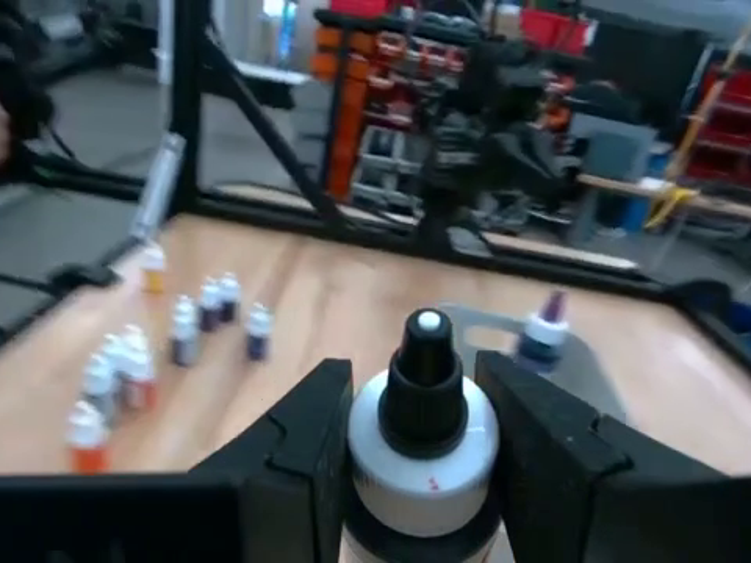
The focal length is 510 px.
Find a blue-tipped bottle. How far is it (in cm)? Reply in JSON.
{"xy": [545, 329], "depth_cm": 37.3}
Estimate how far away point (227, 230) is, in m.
0.685
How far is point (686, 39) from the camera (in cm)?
404.4
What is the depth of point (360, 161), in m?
2.368
